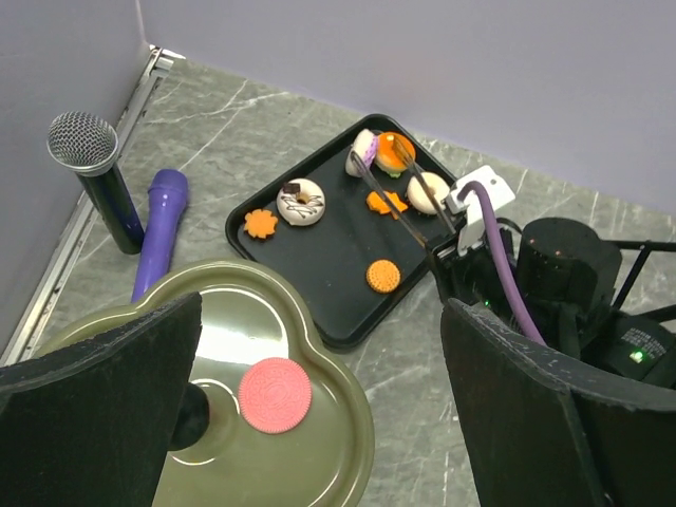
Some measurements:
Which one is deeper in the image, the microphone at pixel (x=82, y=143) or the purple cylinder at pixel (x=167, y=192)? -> the purple cylinder
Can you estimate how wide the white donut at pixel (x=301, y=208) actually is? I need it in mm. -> 66 mm
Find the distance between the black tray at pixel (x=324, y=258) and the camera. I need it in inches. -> 22.9 in
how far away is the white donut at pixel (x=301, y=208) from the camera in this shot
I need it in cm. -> 56.9 cm
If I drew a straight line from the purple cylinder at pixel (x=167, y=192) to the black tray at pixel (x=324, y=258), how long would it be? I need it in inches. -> 8.7 in
